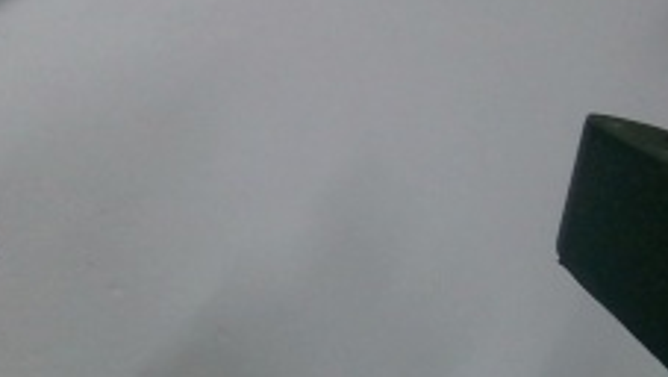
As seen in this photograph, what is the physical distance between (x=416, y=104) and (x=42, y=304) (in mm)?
118

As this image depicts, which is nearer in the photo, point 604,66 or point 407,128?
point 407,128

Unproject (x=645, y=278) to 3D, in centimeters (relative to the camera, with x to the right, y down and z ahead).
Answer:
(3.9, 1.1, 8.8)

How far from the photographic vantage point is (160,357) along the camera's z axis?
145 millimetres

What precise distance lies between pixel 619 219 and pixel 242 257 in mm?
93

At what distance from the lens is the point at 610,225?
0.303 ft

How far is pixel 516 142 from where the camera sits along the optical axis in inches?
7.53

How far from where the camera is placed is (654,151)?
85 millimetres

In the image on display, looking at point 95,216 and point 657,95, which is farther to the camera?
point 657,95

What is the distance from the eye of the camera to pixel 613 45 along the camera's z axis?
21.8 centimetres

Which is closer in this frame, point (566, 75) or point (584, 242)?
point (584, 242)

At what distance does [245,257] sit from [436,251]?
0.159 ft

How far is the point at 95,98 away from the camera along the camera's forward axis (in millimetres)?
181

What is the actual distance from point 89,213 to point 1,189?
0.026m

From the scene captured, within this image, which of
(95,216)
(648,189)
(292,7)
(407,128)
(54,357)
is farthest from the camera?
(292,7)

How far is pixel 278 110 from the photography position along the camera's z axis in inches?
7.36

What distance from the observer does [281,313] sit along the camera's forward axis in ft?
0.507

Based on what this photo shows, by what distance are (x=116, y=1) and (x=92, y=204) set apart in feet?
0.258

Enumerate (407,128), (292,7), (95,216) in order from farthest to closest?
(292,7)
(407,128)
(95,216)

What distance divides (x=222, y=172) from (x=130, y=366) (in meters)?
0.057

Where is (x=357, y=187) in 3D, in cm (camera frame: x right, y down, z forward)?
(0.6, -0.1, 17.7)

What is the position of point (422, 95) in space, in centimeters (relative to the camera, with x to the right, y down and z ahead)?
(2.6, -2.8, 19.6)

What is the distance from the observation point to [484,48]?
211 millimetres
